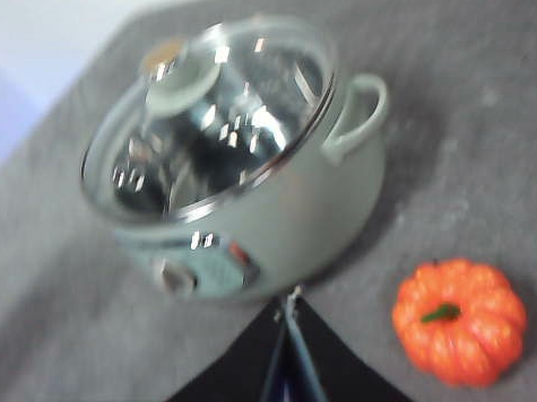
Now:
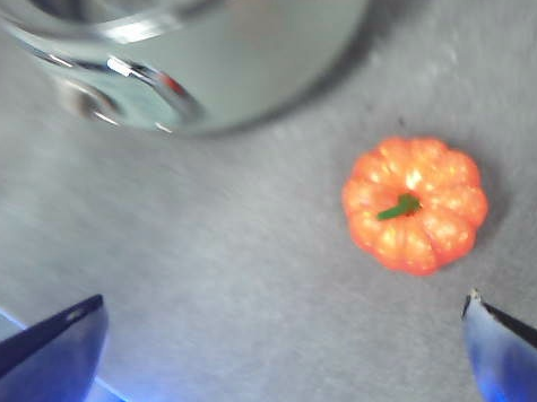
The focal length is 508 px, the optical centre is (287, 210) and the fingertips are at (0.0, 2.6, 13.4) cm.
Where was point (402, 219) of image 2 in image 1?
[447, 325]
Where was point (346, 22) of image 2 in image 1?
[371, 195]
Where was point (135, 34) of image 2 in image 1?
[207, 213]
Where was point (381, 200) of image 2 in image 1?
[424, 311]
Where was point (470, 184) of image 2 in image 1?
[500, 287]
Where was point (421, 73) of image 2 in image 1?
[441, 222]
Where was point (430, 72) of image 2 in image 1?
[449, 220]
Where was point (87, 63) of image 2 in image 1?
[176, 242]
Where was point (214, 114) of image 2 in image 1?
[270, 275]
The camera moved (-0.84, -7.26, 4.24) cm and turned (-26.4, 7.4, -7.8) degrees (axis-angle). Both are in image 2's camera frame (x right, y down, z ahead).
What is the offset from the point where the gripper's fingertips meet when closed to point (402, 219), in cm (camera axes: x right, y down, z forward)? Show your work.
In image 1: (447, 325)
Lens distortion: small
Corrected for the turn = (447, 325) rotated by (26.4, -7.4, 7.8) degrees = (375, 103)
Shift in y = 103 - 219 = -116 px
Pixels from centre = 103 - 210 = -107 px
Depth = (focal length · move down - pixels from centre · move ahead) / shift = (508 · (-7.26) - (-107) · 4.24) / (-116) = (-3688.08 - (-453.68)) / (-116) = -3234.4 / (-116) = 27.9 cm
Right of the camera = (x - centre x) · depth / focal length = (402 - 287) · 27.9 / 508 = 6.3 cm
Down from the camera = (y - centre y) · depth / focal length = (219 - 210) · 27.9 / 508 = 0.5 cm
From the fingertips = (right, down, depth) - fingertips = (6.3, 0.5, 27.9) - (0.0, 2.6, 13.4) = (6.3, -2.1, 14.5) cm
Between the fingers? no
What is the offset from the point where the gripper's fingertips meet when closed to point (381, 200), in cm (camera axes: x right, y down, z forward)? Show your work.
In image 1: (424, 311)
Lens distortion: small
Corrected for the turn = (424, 311) rotated by (26.4, -7.4, 7.8) degrees = (357, 87)
Shift in y = 87 - 200 = -113 px
Pixels from centre = 87 - 210 = -123 px
Depth = (focal length · move down - pixels from centre · move ahead) / shift = (508 · (-7.26) - (-123) · 4.24) / (-113) = (-3688.08 - (-521.52)) / (-113) = -3166.56 / (-113) = 28.0 cm
Right of the camera = (x - centre x) · depth / focal length = (381 - 287) · 28.0 / 508 = 5.2 cm
Down from the camera = (y - centre y) · depth / focal length = (200 - 210) · 28.0 / 508 = -0.6 cm
From the fingertips = (right, down, depth) - fingertips = (5.2, -0.6, 28.0) - (0.0, 2.6, 13.4) = (5.2, -3.2, 14.6) cm
Between the fingers? no
